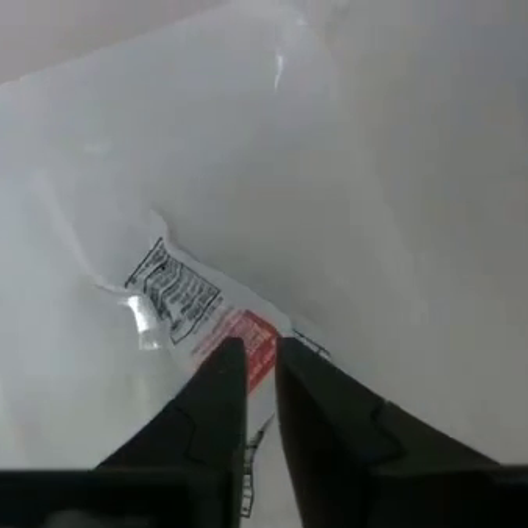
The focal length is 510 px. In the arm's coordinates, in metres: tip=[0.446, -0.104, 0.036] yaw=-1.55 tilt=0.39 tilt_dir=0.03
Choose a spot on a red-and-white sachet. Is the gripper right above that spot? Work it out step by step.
Red-and-white sachet: at (192, 313)
Where the gripper would land: (260, 348)
Error right in the image ≈ -0.020 m
Error up in the image ≈ 0.009 m
Image right, in the arm's axes = (cos(yaw), sin(yaw)) = (cos(-1.55), sin(-1.55)) = (0.021, -1.000)
Image up, in the arm's axes = (-sin(yaw), cos(yaw)) = (1.000, 0.021)
Move = error right × image right + error up × image up = -0.020 × (0.021, -1.000) + 0.009 × (1.000, 0.021) = (0.009, 0.020) m
Target = tip + move = (0.446, -0.104) + (0.009, 0.020) = (0.455, -0.084) m
Distance to move = √(0.009² + 0.020²) = 0.022 m
Lined up (within 0.02 m)? 0.022 ≥ 0.02, so no
